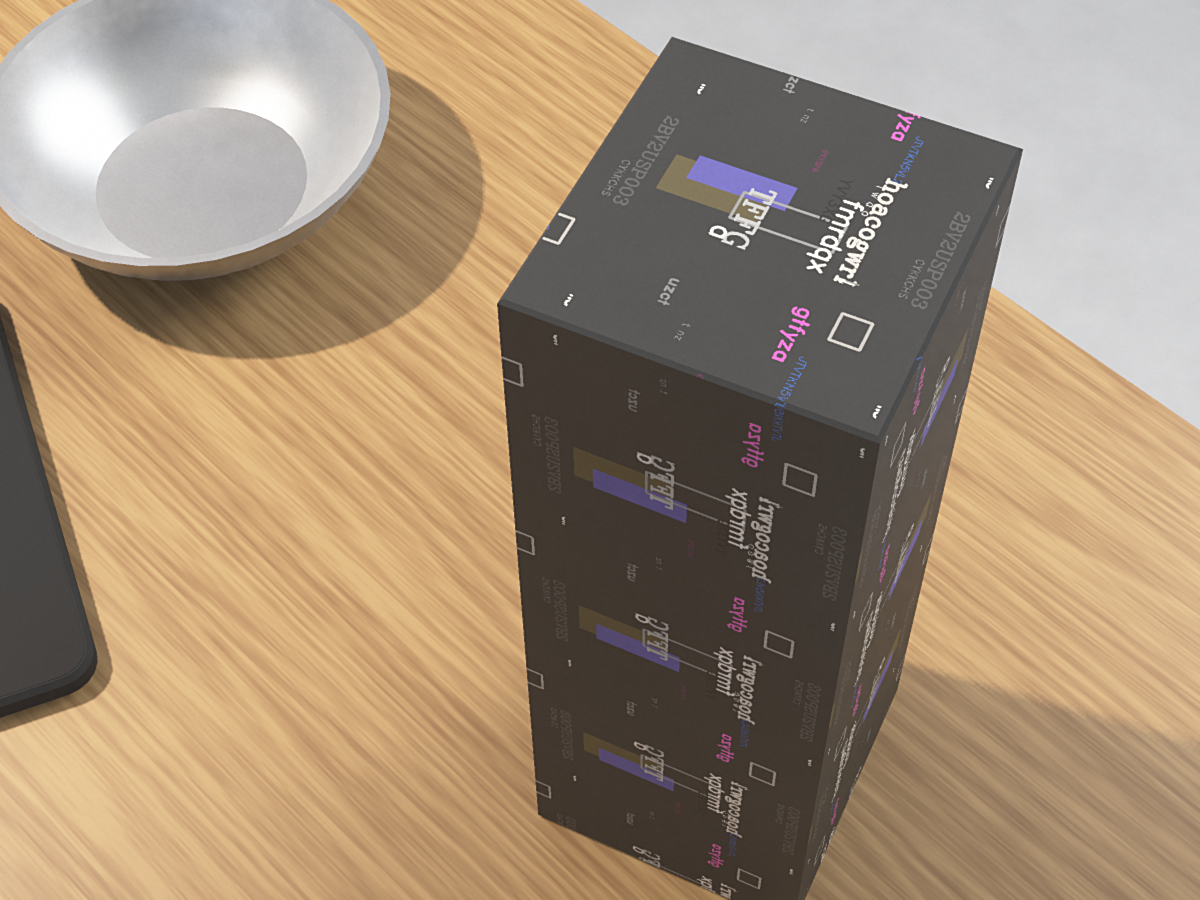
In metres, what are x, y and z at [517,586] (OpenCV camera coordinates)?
(-0.023, 0.037, 0.543)

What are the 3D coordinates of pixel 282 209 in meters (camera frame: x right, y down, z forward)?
(-0.099, -0.075, 0.619)

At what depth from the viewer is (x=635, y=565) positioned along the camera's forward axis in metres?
0.385

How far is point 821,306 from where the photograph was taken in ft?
1.103

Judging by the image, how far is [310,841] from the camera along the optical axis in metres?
0.500

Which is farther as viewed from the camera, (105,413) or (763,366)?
(105,413)

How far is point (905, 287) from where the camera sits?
33.8cm

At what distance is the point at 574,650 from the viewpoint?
0.424 meters

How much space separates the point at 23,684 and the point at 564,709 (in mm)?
158

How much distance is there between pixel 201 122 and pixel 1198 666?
0.350 m

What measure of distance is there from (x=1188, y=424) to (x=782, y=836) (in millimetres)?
202

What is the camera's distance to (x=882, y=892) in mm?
490

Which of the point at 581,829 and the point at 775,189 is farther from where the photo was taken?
the point at 581,829

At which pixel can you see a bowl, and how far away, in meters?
[187,130], 0.639 meters

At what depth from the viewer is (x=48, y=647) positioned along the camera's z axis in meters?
0.524

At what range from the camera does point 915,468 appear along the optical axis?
0.379 metres

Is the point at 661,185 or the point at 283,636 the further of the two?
the point at 283,636

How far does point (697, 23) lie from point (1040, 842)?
4.147 ft
